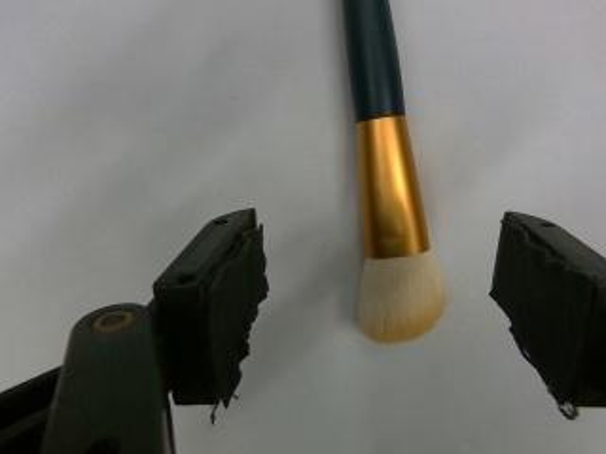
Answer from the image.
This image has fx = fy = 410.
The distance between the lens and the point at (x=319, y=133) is 14.3 centimeters.
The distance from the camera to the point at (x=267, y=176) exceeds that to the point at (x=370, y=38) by 2.3 centimeters.
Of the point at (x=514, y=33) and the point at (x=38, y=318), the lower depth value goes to the point at (x=514, y=33).
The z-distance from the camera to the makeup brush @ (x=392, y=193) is 12.9 centimeters.
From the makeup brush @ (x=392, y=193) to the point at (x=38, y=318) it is 14.1 centimeters.
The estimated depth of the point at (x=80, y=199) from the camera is 15.5 centimeters.
